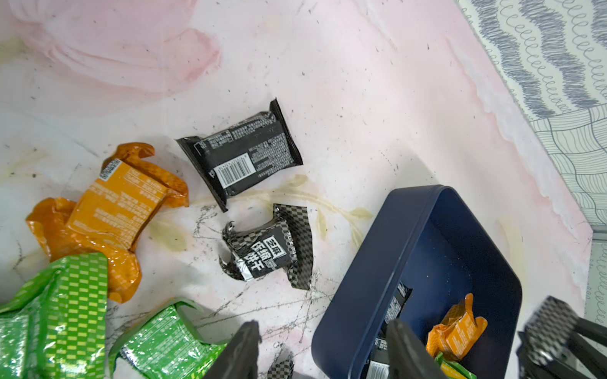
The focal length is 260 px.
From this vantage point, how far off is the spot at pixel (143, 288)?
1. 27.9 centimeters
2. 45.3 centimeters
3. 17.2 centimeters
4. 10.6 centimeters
3
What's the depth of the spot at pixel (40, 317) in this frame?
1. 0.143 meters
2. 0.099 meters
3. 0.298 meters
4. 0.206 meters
1
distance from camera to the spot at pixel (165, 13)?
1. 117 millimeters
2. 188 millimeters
2
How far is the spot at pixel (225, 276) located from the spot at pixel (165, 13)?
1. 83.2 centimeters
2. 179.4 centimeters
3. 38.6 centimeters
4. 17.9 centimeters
4
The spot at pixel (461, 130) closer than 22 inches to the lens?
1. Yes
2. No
1
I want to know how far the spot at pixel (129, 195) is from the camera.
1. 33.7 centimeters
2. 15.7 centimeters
2
